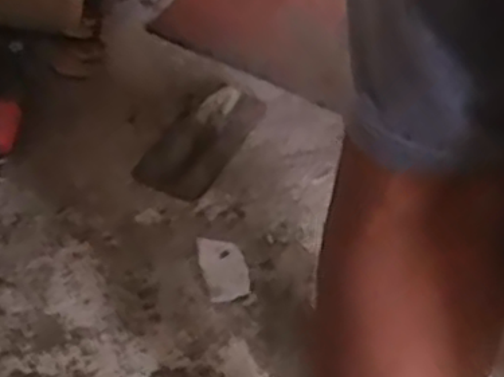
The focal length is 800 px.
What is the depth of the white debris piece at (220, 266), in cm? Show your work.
Endpoints: (207, 238), (227, 303)
True size ≈ 12.5 cm
Size in pixels = √((227 − 207)² + (303 − 238)²) = 68 px
Distance from the camera = focal length × true size ÷ size in pixels = 800 × 12.5 ÷ 68 = 147.1 cm
